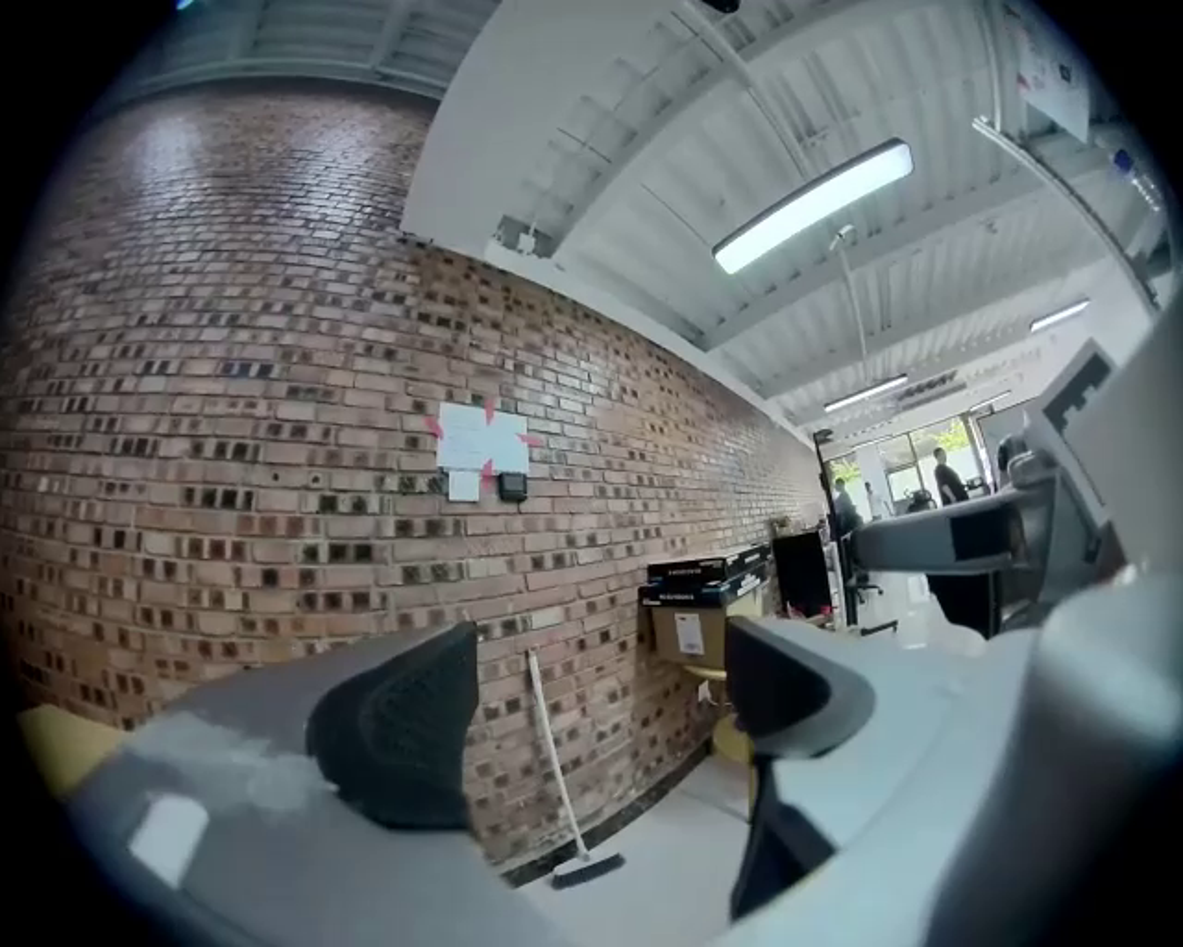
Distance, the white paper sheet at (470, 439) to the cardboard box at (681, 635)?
about 39.1in
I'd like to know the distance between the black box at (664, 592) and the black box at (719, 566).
about 9.2in
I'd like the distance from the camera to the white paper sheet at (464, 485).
about 30.5in
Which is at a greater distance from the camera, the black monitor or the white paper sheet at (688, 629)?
the black monitor
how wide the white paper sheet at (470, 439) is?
about 10.3in
